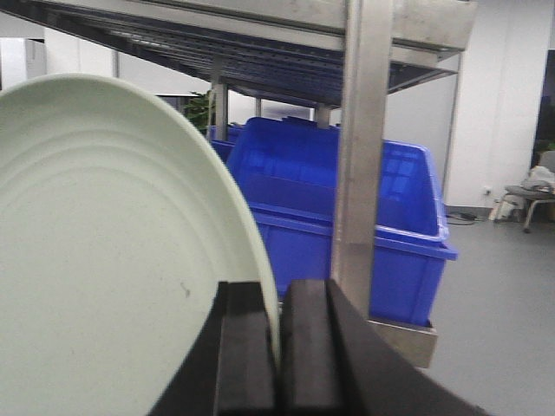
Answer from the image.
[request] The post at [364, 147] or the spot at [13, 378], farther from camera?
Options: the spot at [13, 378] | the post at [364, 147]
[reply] the post at [364, 147]
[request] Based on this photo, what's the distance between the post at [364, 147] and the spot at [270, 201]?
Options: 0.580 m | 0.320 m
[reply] 0.320 m
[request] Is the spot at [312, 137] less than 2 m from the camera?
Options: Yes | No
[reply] Yes
